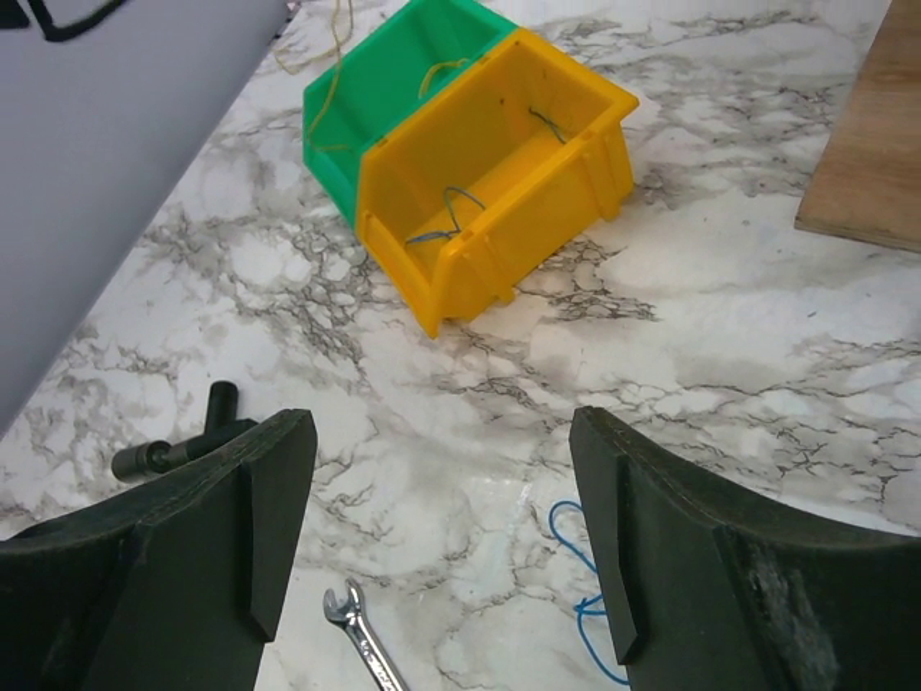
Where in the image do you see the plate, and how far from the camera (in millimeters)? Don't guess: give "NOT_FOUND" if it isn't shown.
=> NOT_FOUND
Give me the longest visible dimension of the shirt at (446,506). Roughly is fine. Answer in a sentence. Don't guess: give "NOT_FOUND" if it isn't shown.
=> NOT_FOUND
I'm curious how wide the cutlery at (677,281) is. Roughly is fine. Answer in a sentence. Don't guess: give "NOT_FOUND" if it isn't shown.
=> NOT_FOUND
What depth does the camera see the yellow bin at (490,174) at? Roughly is fine. Answer in a sentence. Don't guess: give "NOT_FOUND" if it isn't shown.
=> The yellow bin at (490,174) lies at roughly 433 mm from the camera.
